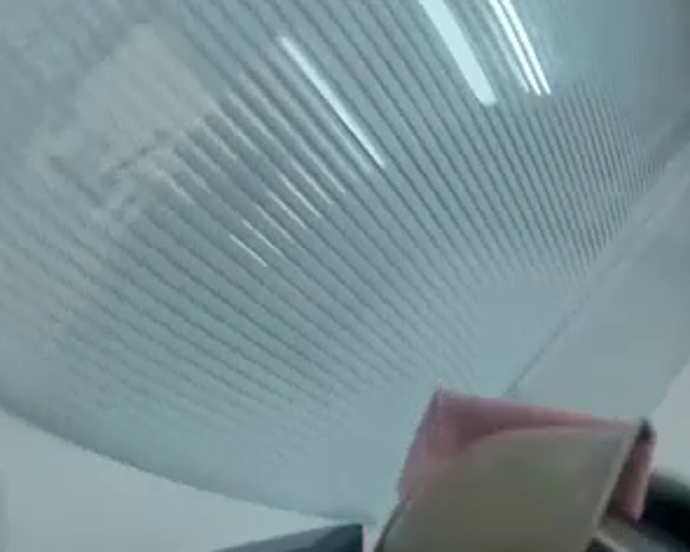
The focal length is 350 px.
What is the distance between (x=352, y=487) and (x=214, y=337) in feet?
1.23

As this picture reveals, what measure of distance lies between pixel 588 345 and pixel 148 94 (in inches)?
36.58

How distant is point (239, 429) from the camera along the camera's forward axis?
1.502 ft

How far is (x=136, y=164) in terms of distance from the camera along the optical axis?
0.35 m

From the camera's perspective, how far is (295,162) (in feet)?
1.33

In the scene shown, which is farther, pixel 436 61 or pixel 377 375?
pixel 377 375

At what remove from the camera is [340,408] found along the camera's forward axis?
0.51m

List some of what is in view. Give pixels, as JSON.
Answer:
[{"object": "cloth", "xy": [464, 424]}]

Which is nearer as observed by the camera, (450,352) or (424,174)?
(424,174)

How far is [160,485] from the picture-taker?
390 mm

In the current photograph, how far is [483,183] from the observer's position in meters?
0.49

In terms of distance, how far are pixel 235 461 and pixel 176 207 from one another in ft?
1.15

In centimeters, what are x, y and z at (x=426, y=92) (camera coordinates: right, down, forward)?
(9.5, -23.4, 42.8)

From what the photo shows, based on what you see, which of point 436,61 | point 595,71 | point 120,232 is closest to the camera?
point 120,232

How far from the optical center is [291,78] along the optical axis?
0.38 m

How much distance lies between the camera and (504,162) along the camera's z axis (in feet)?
1.62

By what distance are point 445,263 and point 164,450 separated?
1.556ft

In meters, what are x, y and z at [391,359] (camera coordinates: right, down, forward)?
(0.069, 0.125, 0.520)
